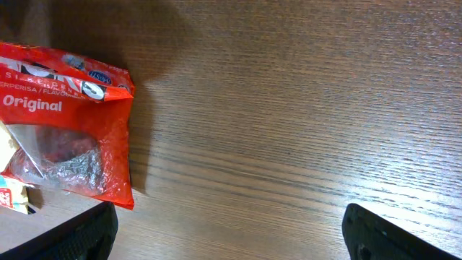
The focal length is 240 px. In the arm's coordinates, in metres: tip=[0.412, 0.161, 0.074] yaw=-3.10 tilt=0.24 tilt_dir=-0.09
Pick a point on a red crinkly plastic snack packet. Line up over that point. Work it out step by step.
Red crinkly plastic snack packet: pixel (66, 93)
Spot straight below the gripper: (255, 136)
Error right in the image ≈ -0.124 m
Error up in the image ≈ 0.031 m
Image right, in the arm's axes = (cos(yaw), sin(yaw)) = (cos(-3.10), sin(-3.10)) = (-0.999, -0.042)
Image up, in the arm's axes = (-sin(yaw), cos(yaw)) = (0.042, -0.999)
Move = error right · image right + error up · image up = -0.124 · (-0.999, -0.042) + 0.031 · (0.042, -0.999) = (0.125, -0.026) m
New position = tip + move = (0.412, 0.161) + (0.125, -0.026) = (0.537, 0.135) m
Length of the move = √(0.125² + (-0.026)²) = 0.128 m
Lined up before moving (within 0.02 m)? 0.128 ≥ 0.02, so no
